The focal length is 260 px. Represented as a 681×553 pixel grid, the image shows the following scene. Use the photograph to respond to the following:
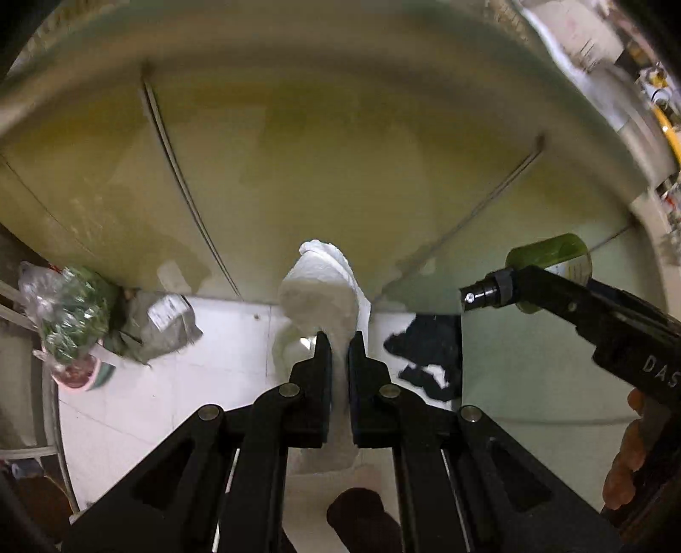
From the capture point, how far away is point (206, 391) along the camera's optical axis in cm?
60.2

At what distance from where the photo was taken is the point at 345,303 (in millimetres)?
115

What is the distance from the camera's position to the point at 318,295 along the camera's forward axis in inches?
4.53

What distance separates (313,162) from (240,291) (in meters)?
0.47

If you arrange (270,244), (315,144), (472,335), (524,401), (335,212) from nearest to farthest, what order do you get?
(315,144)
(335,212)
(270,244)
(524,401)
(472,335)

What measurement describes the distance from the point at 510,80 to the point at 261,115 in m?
0.18

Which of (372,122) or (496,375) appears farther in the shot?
(496,375)

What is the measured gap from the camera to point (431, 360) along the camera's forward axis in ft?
2.46

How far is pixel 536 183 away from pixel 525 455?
0.938 ft

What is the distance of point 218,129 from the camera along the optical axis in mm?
176

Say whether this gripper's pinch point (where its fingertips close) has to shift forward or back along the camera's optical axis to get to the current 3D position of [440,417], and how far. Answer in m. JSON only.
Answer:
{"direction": "back", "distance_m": 0.065}

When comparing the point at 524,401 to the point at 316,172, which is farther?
the point at 524,401

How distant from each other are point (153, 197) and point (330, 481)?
0.77 metres

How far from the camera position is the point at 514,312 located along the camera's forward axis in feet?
1.75

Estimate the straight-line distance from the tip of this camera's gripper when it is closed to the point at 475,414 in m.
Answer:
0.08

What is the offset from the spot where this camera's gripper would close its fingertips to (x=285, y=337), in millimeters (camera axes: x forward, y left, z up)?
(563, 151, -138)

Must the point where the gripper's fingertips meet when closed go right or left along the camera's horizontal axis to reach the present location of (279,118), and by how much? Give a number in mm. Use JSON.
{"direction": "left", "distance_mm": 47}

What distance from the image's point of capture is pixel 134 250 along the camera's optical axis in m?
0.39

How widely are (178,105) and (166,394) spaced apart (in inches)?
28.98

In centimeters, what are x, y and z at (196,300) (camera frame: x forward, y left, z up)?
(67.6, 41.9, -7.4)

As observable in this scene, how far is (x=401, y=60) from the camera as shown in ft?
0.40

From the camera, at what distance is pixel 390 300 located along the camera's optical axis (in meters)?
0.66

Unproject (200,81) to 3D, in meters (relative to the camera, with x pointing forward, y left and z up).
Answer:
(0.129, 0.100, 0.139)

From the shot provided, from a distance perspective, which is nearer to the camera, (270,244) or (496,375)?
(270,244)

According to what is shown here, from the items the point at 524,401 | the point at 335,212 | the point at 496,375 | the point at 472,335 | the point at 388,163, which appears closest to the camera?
the point at 388,163

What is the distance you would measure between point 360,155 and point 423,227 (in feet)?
0.51

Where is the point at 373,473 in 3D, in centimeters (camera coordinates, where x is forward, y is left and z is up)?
(59.4, -9.6, -57.5)
